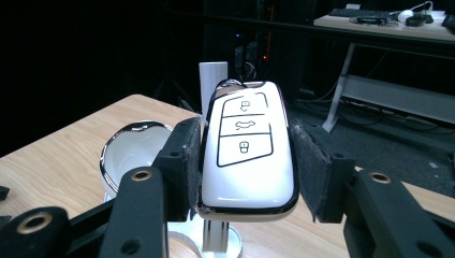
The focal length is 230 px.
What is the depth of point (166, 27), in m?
1.24
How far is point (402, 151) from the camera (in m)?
1.45
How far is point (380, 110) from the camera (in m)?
1.81
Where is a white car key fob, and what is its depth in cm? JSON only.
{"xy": [248, 192], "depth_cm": 8.4}
